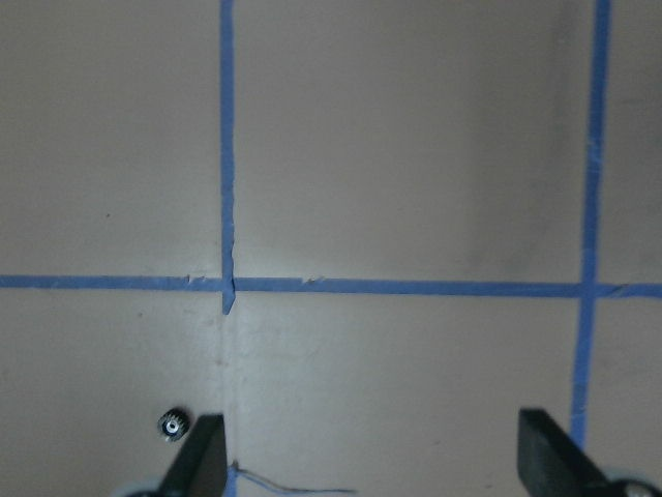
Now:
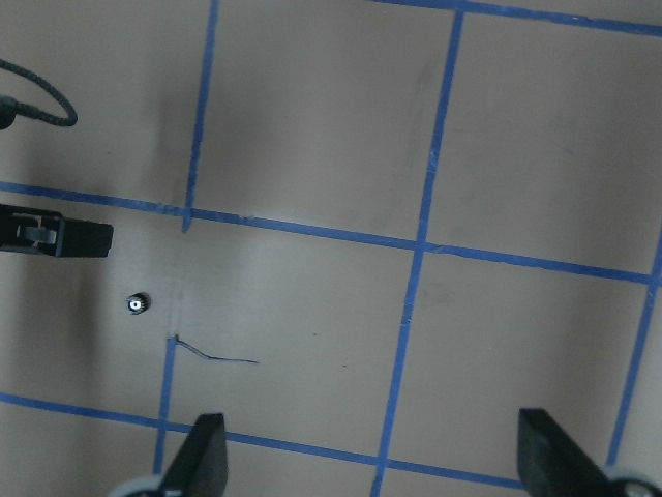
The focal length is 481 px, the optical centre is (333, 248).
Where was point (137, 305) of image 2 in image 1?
[174, 427]
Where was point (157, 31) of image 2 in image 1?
[151, 32]
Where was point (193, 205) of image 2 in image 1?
[235, 273]
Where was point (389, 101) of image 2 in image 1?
[510, 74]
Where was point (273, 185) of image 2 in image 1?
[346, 229]
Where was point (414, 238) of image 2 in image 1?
[577, 279]
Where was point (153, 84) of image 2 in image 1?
[155, 109]
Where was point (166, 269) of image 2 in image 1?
[207, 370]
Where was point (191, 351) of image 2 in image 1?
[259, 484]
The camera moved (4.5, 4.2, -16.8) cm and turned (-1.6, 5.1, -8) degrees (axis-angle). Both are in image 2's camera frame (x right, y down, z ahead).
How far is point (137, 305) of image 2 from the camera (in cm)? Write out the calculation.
Match in image 1: (174, 427)
Lens distortion: small
Corrected for the turn = (174, 427) rotated by (1.6, -5.1, 8) degrees = (103, 391)
Disparity in y = 391 − 305 = 86 px
Pixels from centre = 391 − 248 = 143 px
Depth = (focal length × move down − pixels from centre × move ahead) ÷ disparity = (481 × 4.2 − 143 × (-16.8)) ÷ 86 = (2020.2 − (-2402.4)) ÷ 86 = 4422.6 ÷ 86 = 51.4 cm
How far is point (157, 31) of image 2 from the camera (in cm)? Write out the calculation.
Match in image 1: (151, 32)
Lens distortion: small
Corrected for the turn = (151, 32) rotated by (1.6, -5.1, 8) degrees = (132, -20)
Disparity in y = -20 − 31 = -51 px
Pixels from centre = -20 − 248 = -268 px
Depth = (focal length × move down − pixels from centre × move ahead) ÷ disparity = (481 × 4.2 − (-268) × (-16.8)) ÷ (-51) = (2020.2 − 4502.4) ÷ (-51) = -2482.2 ÷ (-51) = 48.7 cm
